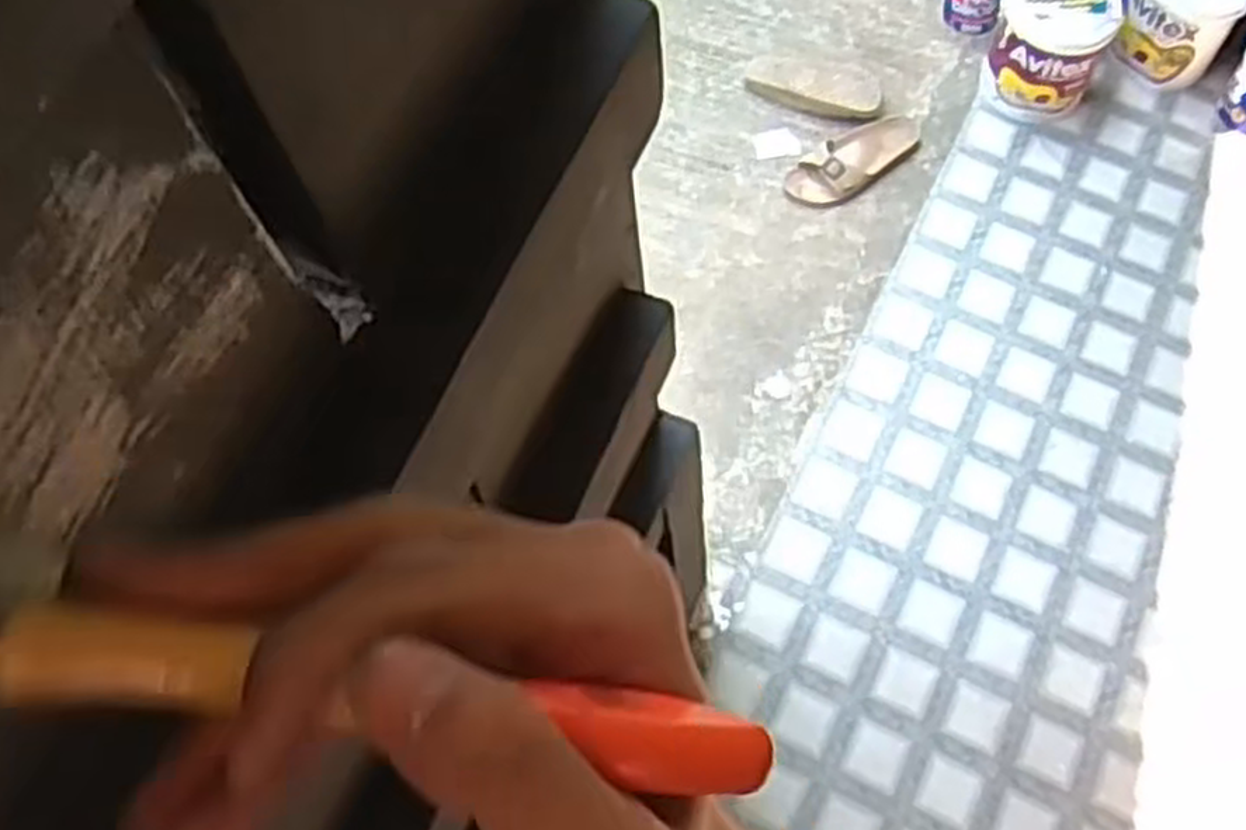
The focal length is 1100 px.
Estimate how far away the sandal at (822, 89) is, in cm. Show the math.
Opposite edges: (745, 75), (883, 99)
Physical span ≈ 24.3 cm
Span in the image = √((883 − 745)² + (99 − 75)²) = 140 px
Depth = focal length × physical span / span in the image = 1100 × 24.3 / 140 = 190.9 cm
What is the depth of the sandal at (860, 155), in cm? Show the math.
Opposite edges: (791, 200), (912, 117)
Physical span ≈ 24.2 cm
Span in the image = √((912 − 791)² + (200 − 117)²) = 147 px
Depth = focal length × physical span / span in the image = 1100 × 24.2 / 147 = 181.1 cm
